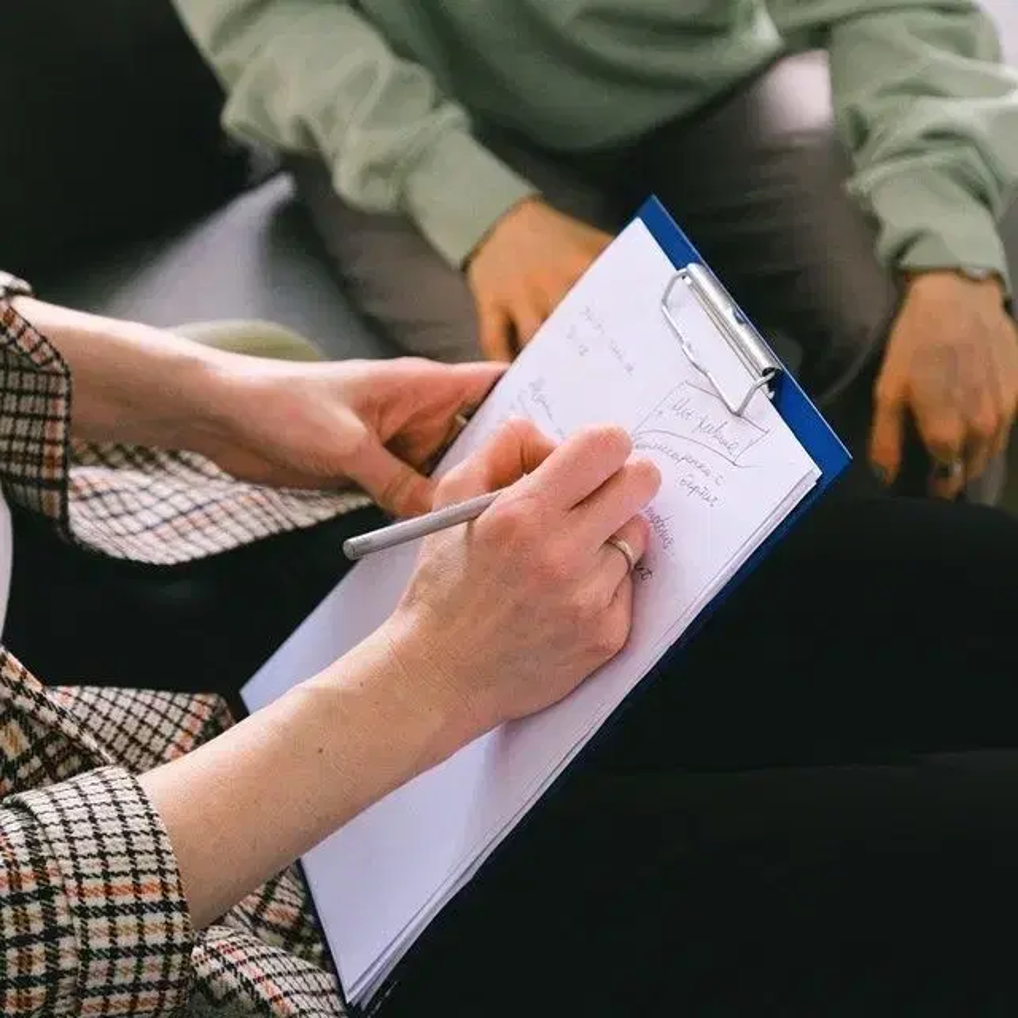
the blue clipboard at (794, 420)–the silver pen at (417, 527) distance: 14.6 cm.
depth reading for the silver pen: 65.7 cm.
